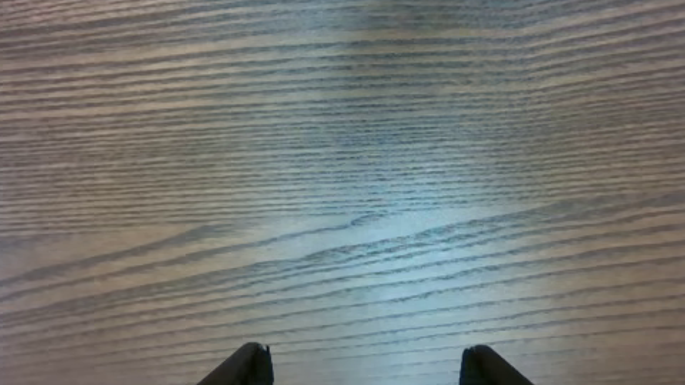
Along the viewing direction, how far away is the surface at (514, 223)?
Somewhere near 19.6 cm.
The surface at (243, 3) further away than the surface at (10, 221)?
No.
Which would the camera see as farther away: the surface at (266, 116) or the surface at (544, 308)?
The farther one is the surface at (544, 308).
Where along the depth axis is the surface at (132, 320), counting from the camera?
Close to 24.5 cm.
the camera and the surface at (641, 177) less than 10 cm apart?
No.
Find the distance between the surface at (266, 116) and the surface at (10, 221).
The distance is about 13.8 cm.
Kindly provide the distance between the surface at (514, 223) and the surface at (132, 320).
19.7 cm
